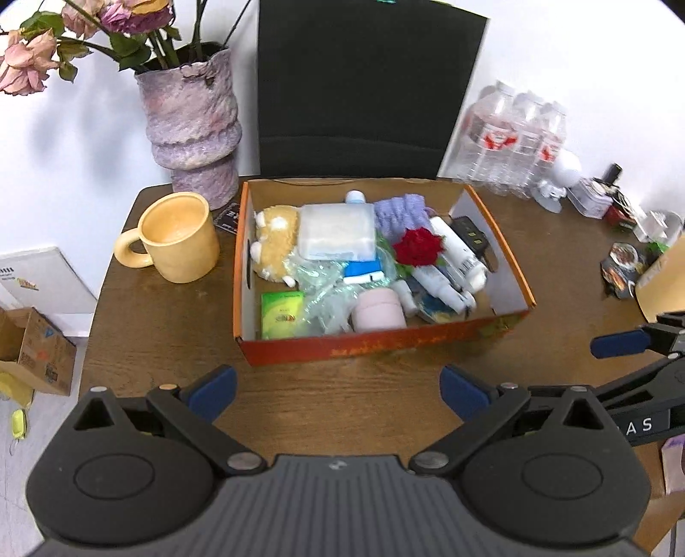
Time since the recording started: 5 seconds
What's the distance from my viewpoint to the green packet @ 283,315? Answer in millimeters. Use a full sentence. The estimated depth of the green packet @ 283,315 from the camera is 340 millimetres.
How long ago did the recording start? 5 seconds ago
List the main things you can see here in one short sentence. A box of assorted items, a yellow mug, a vase of flowers, plastic bottles, a black panel and robot grippers on or around a wooden table.
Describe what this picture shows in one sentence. A robot gripper with blue fingertips points toward an open box full of small household items on a brown wooden table, with a mug and a vase of flowers nearby.
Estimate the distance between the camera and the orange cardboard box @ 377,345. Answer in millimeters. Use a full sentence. From the viewpoint of this photo, the orange cardboard box @ 377,345 is 320 millimetres away.
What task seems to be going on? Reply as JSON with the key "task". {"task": "handling assorted items in an open box with a robot gripper"}
